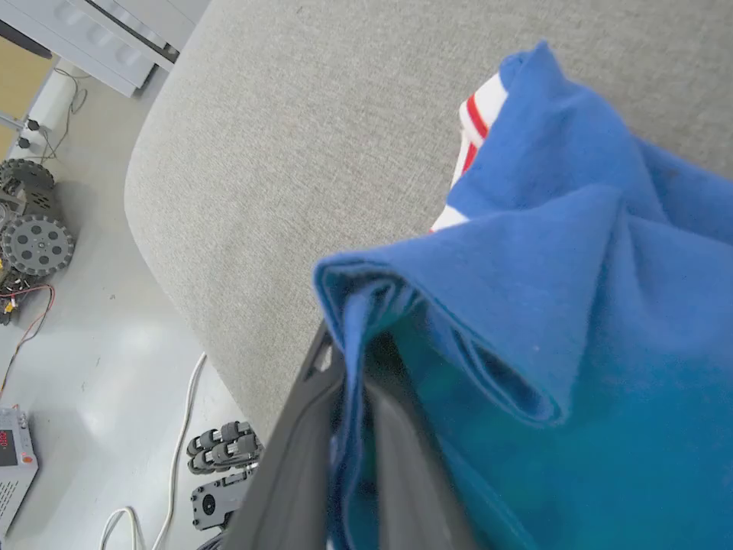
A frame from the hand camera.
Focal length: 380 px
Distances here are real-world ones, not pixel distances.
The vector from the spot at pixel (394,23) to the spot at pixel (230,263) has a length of 15.9 cm.
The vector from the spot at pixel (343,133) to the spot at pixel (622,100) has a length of 11.8 cm.
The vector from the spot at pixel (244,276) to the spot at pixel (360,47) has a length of 14.0 cm.
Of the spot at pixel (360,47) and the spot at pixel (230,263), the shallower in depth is the spot at pixel (360,47).
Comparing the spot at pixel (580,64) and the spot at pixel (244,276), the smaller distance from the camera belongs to the spot at pixel (580,64).
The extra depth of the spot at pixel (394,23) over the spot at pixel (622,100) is 7.0 cm.
